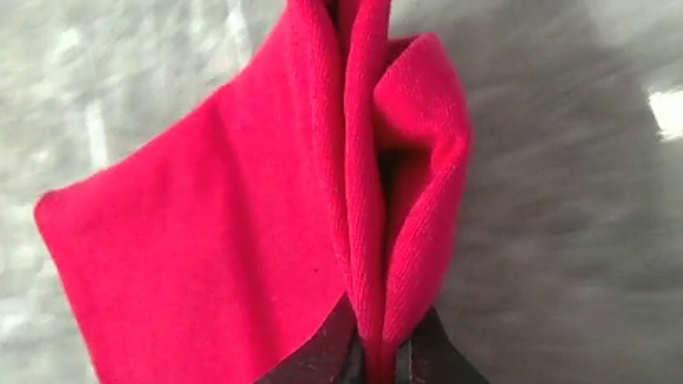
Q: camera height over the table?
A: 15.7 centimetres.
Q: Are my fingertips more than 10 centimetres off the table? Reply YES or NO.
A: NO.
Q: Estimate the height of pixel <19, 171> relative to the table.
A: 0.0 centimetres.
